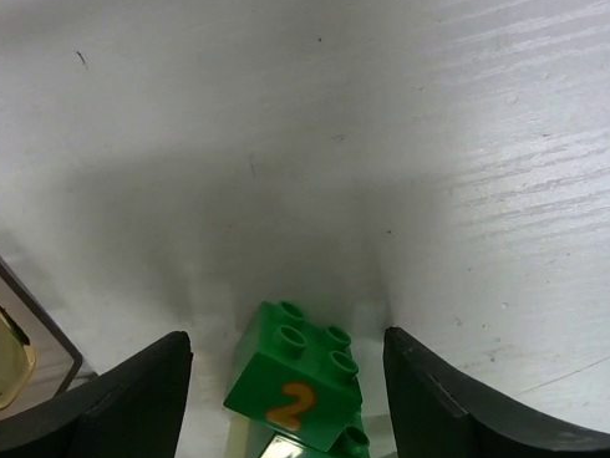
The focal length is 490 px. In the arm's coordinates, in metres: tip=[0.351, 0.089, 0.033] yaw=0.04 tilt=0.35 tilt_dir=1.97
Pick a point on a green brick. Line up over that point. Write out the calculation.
Green brick: pixel (295, 378)
Spot straight below the gripper: (286, 339)
Error right in the image ≈ 0.006 m
Error up in the image ≈ 0.007 m (as if seen from straight overhead; perspective puts the point's pixel below the landing spot)
Image right, in the arm's axes = (cos(yaw), sin(yaw)) = (cos(0.04), sin(0.04)) = (0.999, 0.040)
Image up, in the arm's axes = (-sin(yaw), cos(yaw)) = (-0.040, 0.999)
Move = error right * image right + error up * image up = 0.006 * (0.999, 0.040) + 0.007 * (-0.040, 0.999) = (0.006, 0.007) m
New position = tip + move = (0.351, 0.089) + (0.006, 0.007) = (0.357, 0.096) m
Distance to move = sqrt(0.006^2 + 0.007^2) = 0.009 m
Lined up before the move (within 0.02 m)? 0.009 < 0.02, so yes
